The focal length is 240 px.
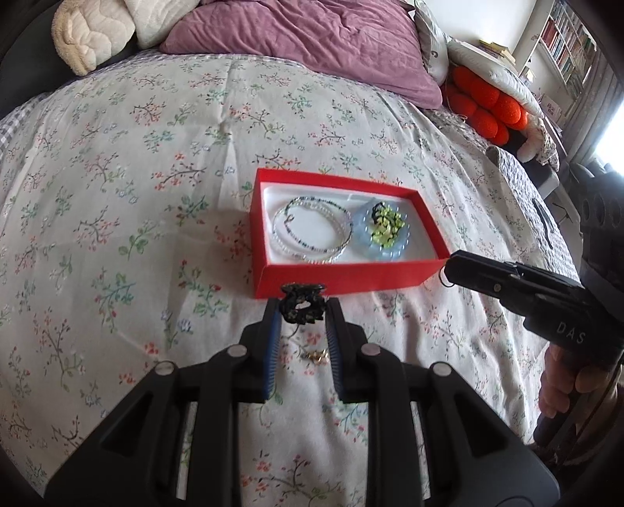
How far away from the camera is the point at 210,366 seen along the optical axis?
68 millimetres

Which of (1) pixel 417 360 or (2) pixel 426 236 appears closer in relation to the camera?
(1) pixel 417 360

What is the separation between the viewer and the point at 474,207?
14.59 inches

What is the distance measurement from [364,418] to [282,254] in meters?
0.15

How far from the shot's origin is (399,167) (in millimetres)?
341

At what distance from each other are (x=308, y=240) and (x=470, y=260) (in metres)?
0.12

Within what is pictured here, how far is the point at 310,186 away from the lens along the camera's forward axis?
214mm

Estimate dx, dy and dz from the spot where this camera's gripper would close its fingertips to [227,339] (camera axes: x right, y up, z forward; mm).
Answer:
(-54, -34, 30)

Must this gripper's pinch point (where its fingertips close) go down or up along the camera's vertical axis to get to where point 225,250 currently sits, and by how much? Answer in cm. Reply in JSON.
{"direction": "up", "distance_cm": 3.0}

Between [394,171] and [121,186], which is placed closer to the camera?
[121,186]

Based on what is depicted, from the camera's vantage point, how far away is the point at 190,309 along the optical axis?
0.526 ft

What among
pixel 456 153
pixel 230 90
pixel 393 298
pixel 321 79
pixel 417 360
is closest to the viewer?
pixel 417 360

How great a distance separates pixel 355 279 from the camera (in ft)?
0.60

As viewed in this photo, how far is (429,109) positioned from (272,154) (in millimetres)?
649

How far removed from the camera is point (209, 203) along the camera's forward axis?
0.22m

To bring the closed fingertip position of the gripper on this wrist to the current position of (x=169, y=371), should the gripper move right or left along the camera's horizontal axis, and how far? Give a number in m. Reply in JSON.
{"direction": "left", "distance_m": 0.045}

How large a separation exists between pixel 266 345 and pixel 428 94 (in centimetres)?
81.5

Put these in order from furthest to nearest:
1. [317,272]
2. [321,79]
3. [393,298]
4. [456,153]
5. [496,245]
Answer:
[456,153], [321,79], [496,245], [393,298], [317,272]

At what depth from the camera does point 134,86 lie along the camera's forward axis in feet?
0.83

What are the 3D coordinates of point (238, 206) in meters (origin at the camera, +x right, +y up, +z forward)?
(-0.062, 0.038, 0.228)

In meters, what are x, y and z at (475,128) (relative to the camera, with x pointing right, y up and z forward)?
(0.642, 0.432, 0.634)

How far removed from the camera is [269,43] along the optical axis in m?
0.41

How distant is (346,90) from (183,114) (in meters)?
0.30

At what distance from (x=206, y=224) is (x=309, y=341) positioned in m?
0.14

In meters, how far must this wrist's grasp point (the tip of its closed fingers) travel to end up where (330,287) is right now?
0.06

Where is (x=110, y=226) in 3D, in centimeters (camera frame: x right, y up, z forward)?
(-17.9, 1.8, 17.2)

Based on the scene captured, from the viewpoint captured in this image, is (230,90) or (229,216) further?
(230,90)
